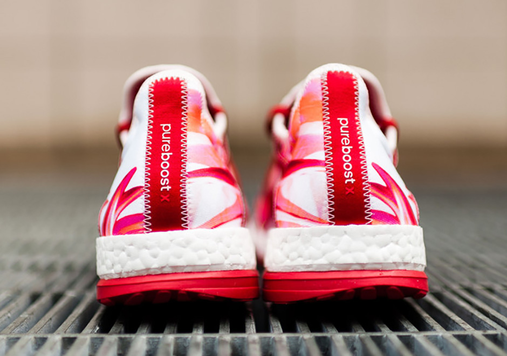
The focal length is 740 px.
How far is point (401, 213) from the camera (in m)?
0.339
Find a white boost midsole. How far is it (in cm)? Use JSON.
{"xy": [345, 247], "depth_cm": 32.7}
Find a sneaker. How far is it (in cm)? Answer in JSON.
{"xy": [338, 196], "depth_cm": 33.4}
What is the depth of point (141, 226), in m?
0.332
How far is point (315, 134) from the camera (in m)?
0.348
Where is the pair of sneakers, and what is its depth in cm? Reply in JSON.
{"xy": [296, 206], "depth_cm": 34.2}
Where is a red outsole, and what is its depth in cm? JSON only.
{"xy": [343, 286], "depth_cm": 32.2}
